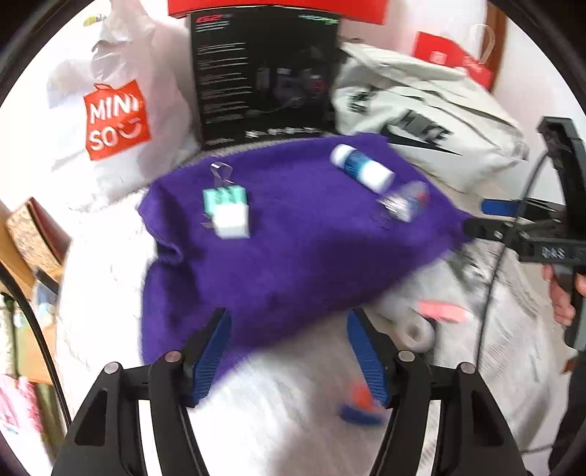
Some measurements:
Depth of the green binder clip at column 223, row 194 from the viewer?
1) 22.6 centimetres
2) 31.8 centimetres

1)

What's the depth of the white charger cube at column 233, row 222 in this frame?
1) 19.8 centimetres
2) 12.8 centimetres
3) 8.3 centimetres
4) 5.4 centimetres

1)

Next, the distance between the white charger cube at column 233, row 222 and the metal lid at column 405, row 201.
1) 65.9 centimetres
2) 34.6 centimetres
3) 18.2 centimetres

3)

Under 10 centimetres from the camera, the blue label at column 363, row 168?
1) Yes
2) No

2)

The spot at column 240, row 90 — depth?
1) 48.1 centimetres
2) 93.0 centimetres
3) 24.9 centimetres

3)

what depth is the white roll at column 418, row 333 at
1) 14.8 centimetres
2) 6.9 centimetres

1)

